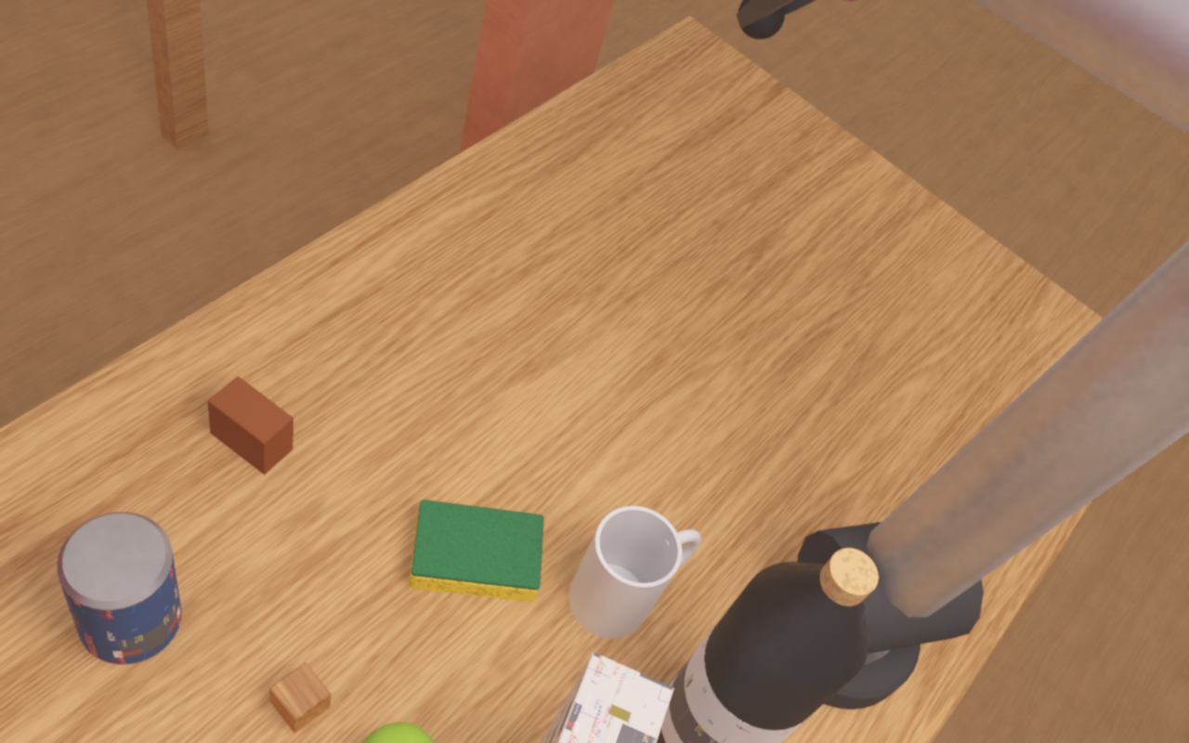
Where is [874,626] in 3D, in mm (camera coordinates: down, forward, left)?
(191, 860, -210)

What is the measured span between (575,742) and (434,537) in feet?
0.944

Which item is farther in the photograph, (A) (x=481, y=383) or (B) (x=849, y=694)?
(A) (x=481, y=383)

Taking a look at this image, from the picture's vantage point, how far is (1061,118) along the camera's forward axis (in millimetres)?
3012

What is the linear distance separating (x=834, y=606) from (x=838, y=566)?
2.7 cm

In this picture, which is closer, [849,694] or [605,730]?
[605,730]

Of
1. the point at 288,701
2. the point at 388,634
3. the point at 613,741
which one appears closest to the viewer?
the point at 613,741

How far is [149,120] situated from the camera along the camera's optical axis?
7.560 ft

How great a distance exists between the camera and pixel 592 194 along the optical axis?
4.094 ft

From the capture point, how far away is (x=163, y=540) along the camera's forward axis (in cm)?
80.3

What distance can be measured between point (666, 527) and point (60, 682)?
1.526ft

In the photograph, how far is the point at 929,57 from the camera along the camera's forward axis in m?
3.038

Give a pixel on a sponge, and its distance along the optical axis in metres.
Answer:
[476, 551], 0.939 metres

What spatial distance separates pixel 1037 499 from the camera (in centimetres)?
70.4

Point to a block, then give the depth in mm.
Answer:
(300, 697), 839 mm

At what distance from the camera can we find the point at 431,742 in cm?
82.7

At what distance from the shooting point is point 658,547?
93.6cm

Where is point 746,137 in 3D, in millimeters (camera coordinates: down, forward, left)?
(-277, 1359, -180)

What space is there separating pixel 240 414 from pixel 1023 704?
5.142ft
